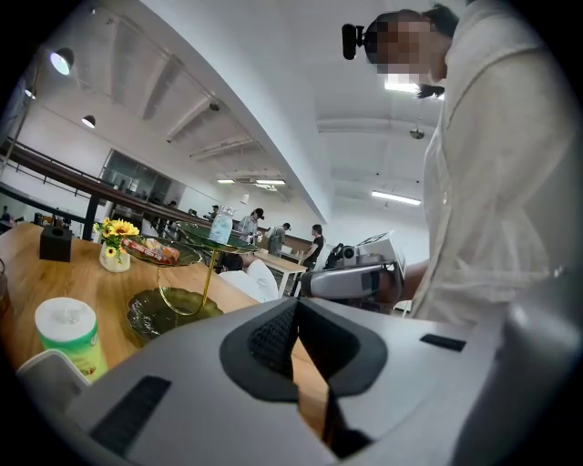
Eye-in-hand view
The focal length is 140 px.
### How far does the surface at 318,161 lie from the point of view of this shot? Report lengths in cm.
~281.8cm

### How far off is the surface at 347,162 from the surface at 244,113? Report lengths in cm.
~276.5cm

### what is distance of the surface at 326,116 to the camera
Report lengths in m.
~2.146m

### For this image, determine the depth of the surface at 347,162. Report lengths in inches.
~122.3in

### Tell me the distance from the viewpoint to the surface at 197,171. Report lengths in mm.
~4776mm

